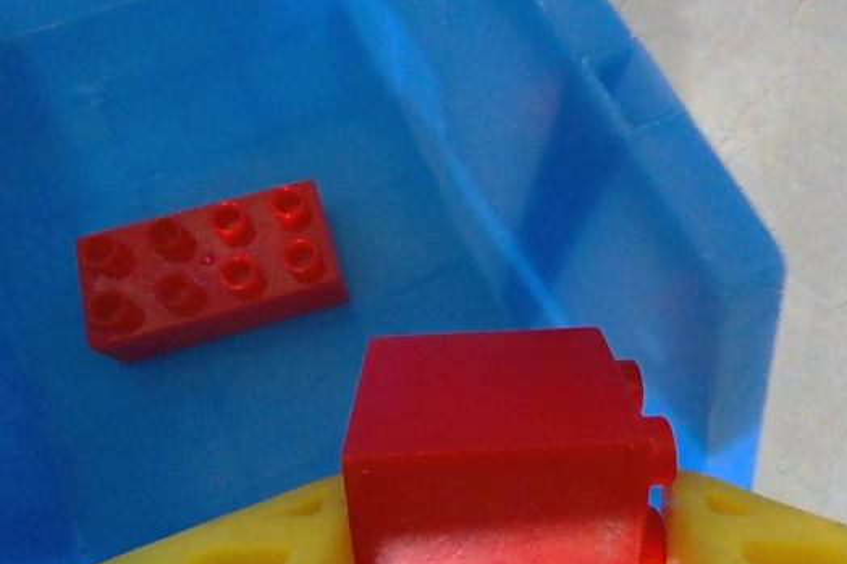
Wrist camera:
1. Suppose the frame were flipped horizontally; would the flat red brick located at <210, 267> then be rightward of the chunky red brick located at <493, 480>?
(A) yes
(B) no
A
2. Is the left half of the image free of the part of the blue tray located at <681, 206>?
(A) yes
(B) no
A
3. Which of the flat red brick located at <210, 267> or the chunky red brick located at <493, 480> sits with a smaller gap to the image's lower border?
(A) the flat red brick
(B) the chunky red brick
B
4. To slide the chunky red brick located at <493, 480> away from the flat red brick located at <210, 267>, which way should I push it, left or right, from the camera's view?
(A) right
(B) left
A
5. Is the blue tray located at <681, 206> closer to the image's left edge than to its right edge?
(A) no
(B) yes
A
